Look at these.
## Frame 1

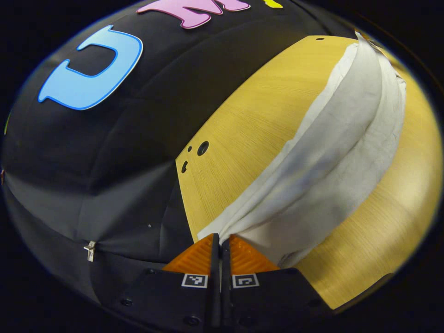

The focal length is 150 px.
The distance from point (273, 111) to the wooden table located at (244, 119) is 93 mm.
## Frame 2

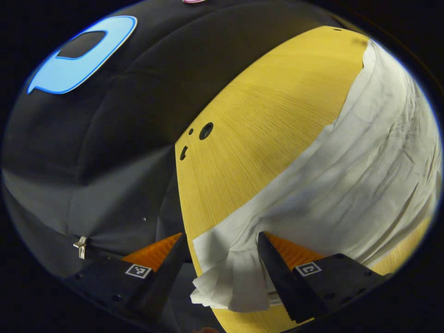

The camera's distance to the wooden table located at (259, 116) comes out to 262 mm.
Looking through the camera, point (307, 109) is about 187 mm away.
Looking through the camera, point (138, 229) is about 402 mm away.
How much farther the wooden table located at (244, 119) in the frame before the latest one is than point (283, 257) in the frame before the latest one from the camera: 274 mm.
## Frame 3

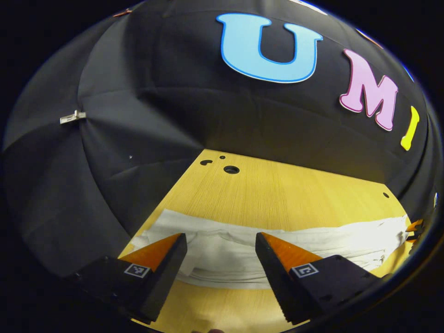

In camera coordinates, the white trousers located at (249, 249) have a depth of 213 mm.
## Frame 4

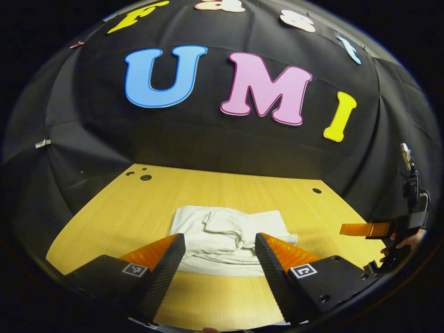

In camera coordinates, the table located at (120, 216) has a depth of 358 mm.
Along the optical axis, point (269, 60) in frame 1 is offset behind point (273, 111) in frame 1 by 135 mm.
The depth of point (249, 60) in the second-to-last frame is 307 mm.
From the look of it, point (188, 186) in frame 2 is 324 mm from the camera.
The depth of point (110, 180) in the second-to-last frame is 428 mm.
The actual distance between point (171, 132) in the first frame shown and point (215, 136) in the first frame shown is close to 169 mm.
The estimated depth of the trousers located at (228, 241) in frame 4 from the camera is 274 mm.
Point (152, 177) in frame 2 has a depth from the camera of 471 mm.
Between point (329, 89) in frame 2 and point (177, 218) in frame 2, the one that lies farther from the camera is point (177, 218) in frame 2.
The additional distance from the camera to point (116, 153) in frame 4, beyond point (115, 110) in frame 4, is 154 mm.
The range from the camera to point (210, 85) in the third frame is 391 mm.
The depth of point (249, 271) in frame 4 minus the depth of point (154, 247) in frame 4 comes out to 147 mm.
